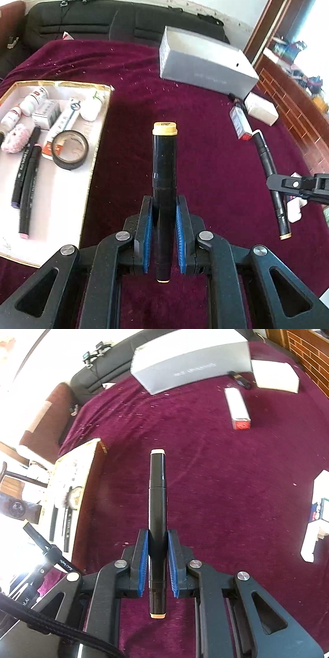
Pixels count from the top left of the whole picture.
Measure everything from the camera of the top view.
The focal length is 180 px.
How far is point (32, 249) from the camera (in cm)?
15.6
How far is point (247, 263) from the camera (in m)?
0.060
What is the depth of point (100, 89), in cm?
31.7
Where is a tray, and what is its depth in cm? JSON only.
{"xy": [56, 207], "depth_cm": 20.1}
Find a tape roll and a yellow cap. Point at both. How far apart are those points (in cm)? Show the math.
Tape roll: pixel (71, 150), depth ≈ 25.7 cm
Yellow cap: pixel (165, 129), depth ≈ 9.5 cm
Difference in the image plane ≈ 14.4 cm
Depth difference = 25.7 - 9.5 = 16.2 cm
Straight-line distance = √(difference in the image plane² + depth difference²) = √(14.4² + 16.2²) = 21.7 cm
